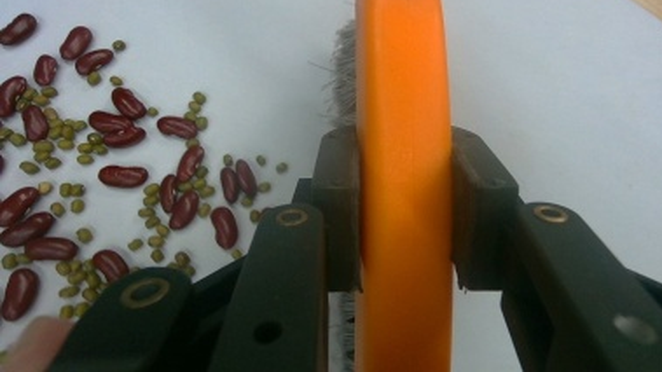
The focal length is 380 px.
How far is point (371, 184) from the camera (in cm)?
8.4
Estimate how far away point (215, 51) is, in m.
0.172
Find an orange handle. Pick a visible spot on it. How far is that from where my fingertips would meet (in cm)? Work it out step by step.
Where the fingertips would meet: at (399, 184), depth ≈ 11.2 cm
Orange handle: at (404, 301), depth ≈ 8.2 cm
Forward = object depth - fingertip depth = 8.2 - 11.2 = -3.0 cm
Right of the fingertips ≈ -0.1 cm
Down from the fingertips ≈ 2.4 cm
Straight-line distance = √(forward² + right² + down²) = √((-3.0)² + (-0.1)² + 2.4²) = 3.8 cm
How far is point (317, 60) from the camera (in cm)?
18.1
